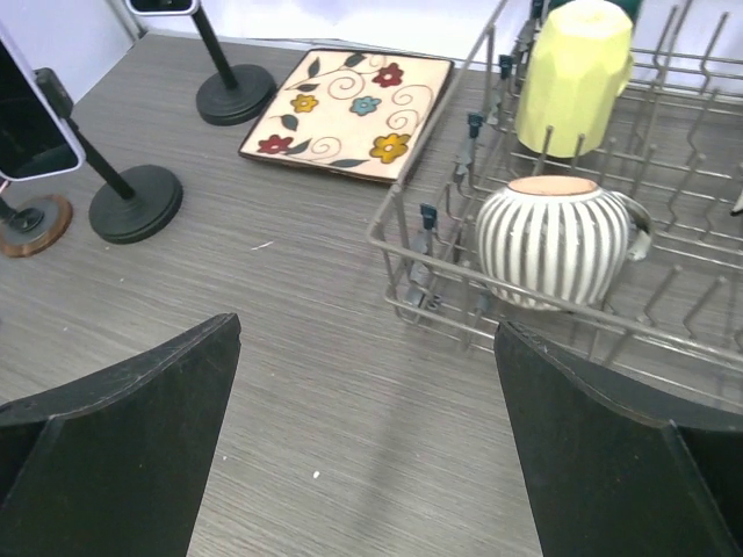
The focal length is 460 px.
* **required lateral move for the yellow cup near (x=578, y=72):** right
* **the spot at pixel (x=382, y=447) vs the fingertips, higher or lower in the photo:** lower
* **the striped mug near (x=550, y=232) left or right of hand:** right
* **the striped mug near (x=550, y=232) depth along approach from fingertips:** 11.9cm
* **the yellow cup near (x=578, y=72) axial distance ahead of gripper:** 27.6cm
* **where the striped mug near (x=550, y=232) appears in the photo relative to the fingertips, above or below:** above
